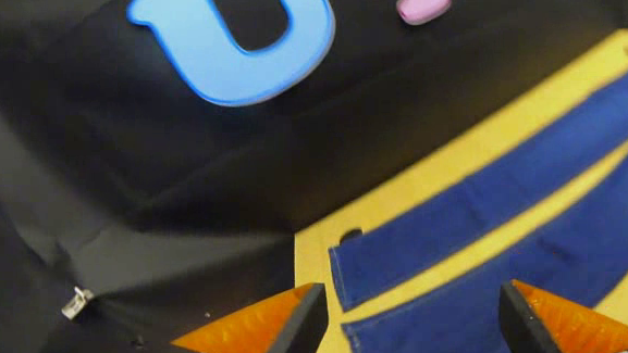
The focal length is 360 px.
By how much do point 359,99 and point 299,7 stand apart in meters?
0.213

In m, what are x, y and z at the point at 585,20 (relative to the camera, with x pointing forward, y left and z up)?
(0.526, -0.572, 0.386)

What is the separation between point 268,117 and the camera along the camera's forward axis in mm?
612

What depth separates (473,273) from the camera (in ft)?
1.387

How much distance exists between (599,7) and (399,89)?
0.535 metres

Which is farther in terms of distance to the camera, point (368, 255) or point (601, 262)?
point (368, 255)

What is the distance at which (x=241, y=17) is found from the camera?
1.710 feet

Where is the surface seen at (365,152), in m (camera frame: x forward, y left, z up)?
(0.681, -0.099, 0.053)

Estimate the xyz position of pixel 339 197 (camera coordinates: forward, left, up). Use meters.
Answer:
(0.743, -0.051, -0.049)

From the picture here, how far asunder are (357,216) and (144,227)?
0.473m

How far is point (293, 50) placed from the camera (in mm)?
548

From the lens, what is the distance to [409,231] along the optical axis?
0.582m

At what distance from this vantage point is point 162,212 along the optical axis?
0.695 m

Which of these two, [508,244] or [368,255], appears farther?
[368,255]

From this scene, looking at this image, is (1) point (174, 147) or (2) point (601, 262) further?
(1) point (174, 147)

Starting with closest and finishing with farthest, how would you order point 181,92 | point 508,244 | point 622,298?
point 622,298
point 508,244
point 181,92

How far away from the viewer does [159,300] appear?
2.420ft

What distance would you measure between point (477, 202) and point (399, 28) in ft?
1.187

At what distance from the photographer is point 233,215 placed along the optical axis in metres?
0.721

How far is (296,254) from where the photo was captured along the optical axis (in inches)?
29.30

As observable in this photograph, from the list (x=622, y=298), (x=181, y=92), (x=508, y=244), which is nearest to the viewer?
(x=622, y=298)

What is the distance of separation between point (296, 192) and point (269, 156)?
0.350 ft

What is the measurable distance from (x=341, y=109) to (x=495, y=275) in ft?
1.323
